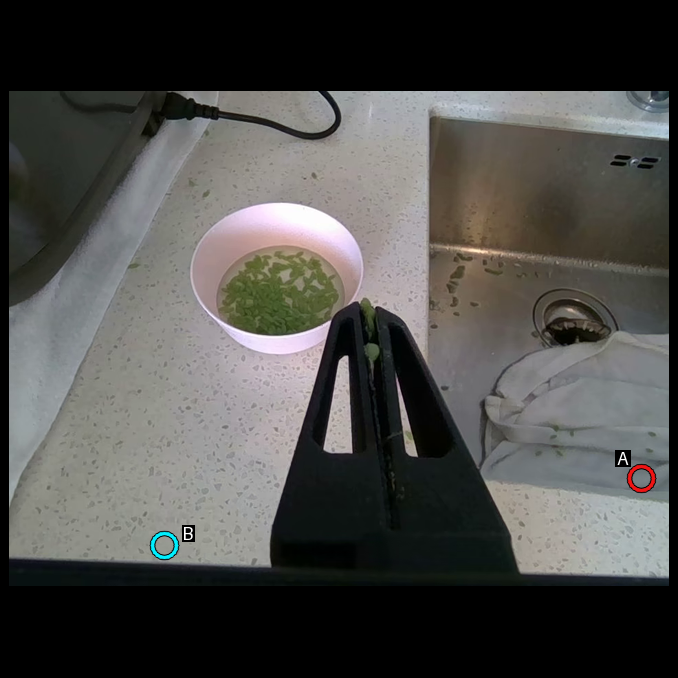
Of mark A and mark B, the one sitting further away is mark A.
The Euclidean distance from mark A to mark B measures 39.7 cm.
